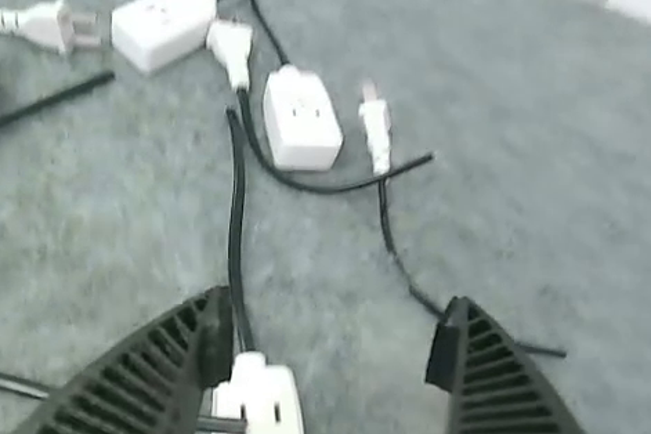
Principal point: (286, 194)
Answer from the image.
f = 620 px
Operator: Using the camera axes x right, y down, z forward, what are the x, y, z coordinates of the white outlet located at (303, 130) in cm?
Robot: 0.9, -2.9, 28.8
